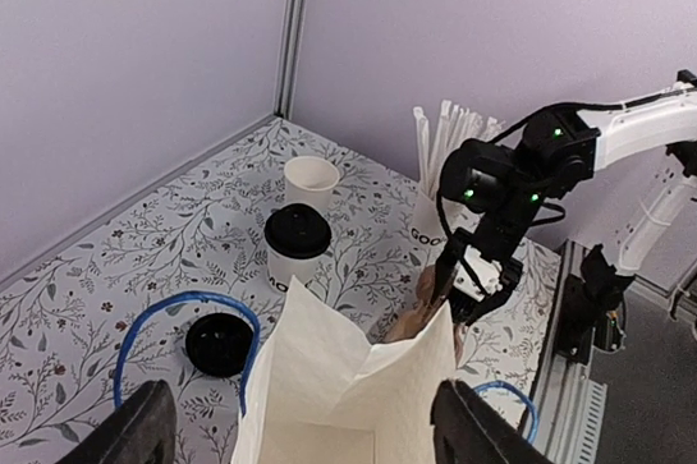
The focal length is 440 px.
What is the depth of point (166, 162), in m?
0.805
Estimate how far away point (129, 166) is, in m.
0.722
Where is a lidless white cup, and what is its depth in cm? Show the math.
Position in the image: (311, 180)
Edge pixels: (284, 175), (333, 188)
Size in pixels = √((333 - 284)² + (188 - 175)²) = 51 px
True size ≈ 8.2 cm
Depth = focal length × true size / size in pixels = 440 × 8.2 / 51 = 70.7 cm
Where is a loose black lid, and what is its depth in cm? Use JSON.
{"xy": [216, 343], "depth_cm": 53.6}
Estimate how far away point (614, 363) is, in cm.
56.3
